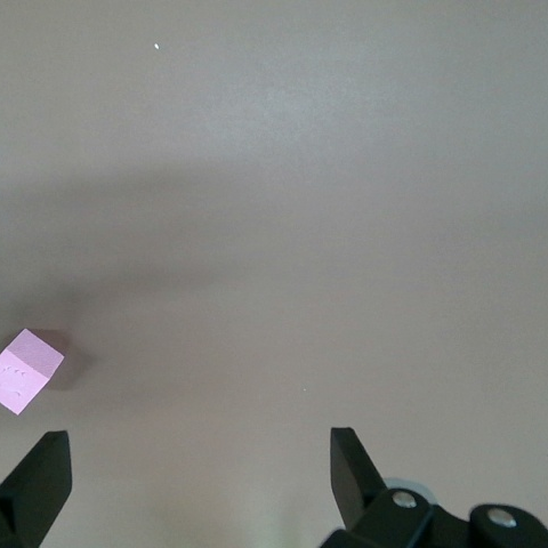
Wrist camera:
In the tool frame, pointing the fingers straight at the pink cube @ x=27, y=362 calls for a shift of 216 millimeters left and 78 millimeters down.
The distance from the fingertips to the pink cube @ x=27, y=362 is 404 millimeters.
